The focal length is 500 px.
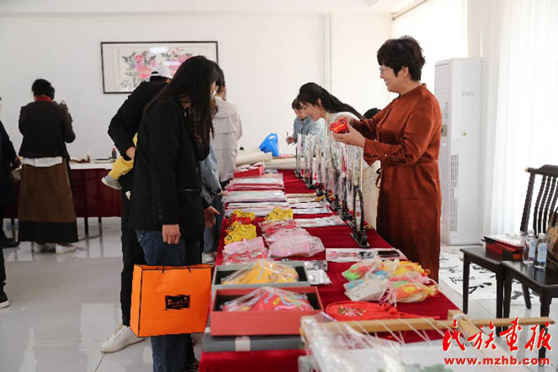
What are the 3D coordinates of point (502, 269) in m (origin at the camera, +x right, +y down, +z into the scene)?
(1.10, 0.41, 2.47)

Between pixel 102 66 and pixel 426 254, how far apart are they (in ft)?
19.8

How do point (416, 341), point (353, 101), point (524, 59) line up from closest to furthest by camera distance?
point (416, 341) < point (524, 59) < point (353, 101)

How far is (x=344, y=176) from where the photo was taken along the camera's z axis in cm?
234

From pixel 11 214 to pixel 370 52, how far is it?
5.07 metres

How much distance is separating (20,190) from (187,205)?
3.37 meters

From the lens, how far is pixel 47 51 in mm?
6941

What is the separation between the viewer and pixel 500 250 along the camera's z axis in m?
2.63

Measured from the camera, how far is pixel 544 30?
395 centimetres

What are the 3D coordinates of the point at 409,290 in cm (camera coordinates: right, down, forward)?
(35, 28, 134)

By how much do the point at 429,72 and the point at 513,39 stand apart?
1683 millimetres

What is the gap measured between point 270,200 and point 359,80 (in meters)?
4.85

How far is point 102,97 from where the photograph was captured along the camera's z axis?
7.09 m

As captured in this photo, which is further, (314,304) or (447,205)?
(447,205)

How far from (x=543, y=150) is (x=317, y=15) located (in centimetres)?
404

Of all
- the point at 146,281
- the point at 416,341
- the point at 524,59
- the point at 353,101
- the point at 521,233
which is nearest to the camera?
the point at 416,341

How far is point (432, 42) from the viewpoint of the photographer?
566cm

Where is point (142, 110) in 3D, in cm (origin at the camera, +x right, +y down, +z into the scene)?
(-66, -37, 245)

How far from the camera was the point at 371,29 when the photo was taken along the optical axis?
7195 millimetres

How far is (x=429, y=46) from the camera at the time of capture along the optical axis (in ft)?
18.9

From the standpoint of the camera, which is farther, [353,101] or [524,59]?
[353,101]

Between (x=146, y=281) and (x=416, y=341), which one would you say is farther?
(x=146, y=281)

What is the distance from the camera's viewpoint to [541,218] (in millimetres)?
2875
